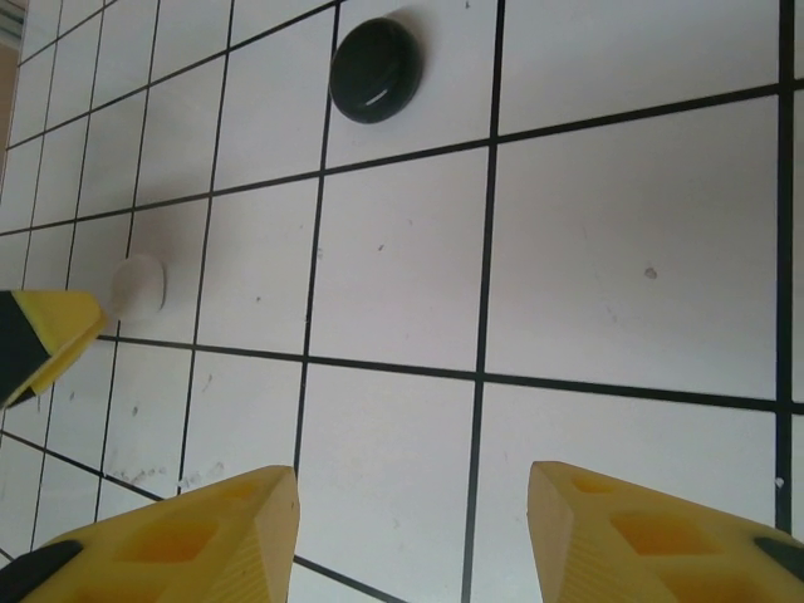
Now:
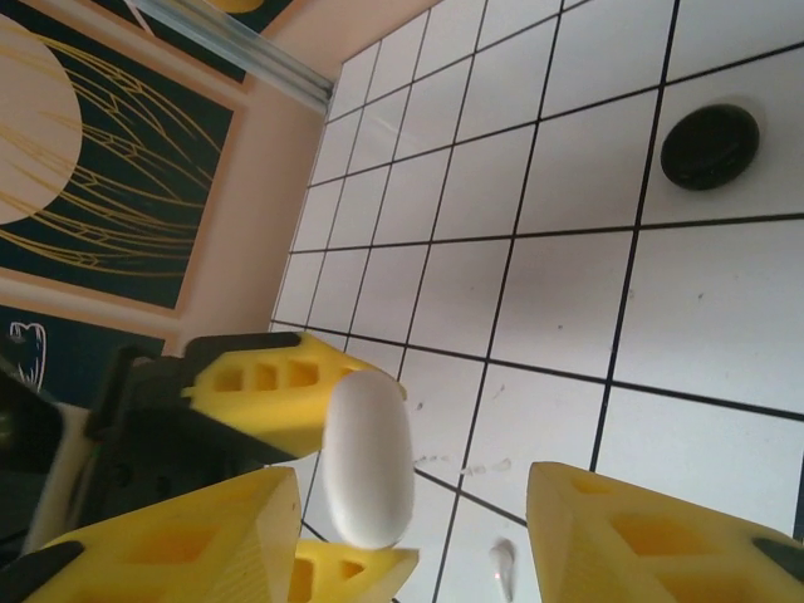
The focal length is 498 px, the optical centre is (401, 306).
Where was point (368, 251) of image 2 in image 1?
[73, 227]
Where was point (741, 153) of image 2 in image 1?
[401, 77]
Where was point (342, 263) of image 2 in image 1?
[48, 243]
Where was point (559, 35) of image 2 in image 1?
out of view
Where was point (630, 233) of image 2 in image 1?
[316, 179]
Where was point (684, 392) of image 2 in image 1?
[371, 361]
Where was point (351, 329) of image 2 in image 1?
hidden
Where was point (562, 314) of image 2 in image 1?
[259, 283]
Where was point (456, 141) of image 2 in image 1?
[151, 80]
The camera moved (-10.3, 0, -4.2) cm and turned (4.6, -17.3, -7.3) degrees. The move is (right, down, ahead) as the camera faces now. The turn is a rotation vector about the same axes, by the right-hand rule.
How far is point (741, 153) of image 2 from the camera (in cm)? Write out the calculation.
Same point in image 1: (401, 77)
Lens distortion: small
Without the rotation = (401, 77) rotated by (-4.6, 17.3, 7.3) degrees = (581, 124)
Shift in x = 581 − 741 = -160 px
Pixels from centre = 581 − 401 = 180 px
Depth = (focal length × move right − pixels from centre × move ahead) / shift = (498 × (-10.3) − 180 × (-4.2)) / (-160) = (-5129.4 − (-756)) / (-160) = -4373.4 / (-160) = 27.3 cm
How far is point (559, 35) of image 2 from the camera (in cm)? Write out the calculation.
Same point in image 1: out of view, so can't triangulate
Depth by eye ≈ 41.2 cm
